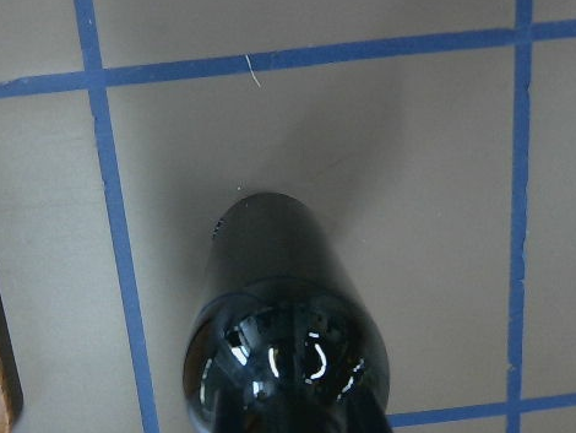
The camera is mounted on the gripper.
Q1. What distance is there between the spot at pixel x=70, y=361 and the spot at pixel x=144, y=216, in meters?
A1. 0.11

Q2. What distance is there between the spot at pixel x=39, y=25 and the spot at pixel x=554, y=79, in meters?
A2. 0.29

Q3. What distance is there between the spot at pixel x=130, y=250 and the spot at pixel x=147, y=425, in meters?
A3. 0.12

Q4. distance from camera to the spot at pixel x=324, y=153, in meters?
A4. 0.33

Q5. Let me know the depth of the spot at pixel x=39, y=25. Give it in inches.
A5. 12

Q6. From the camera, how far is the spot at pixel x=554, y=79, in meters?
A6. 0.33

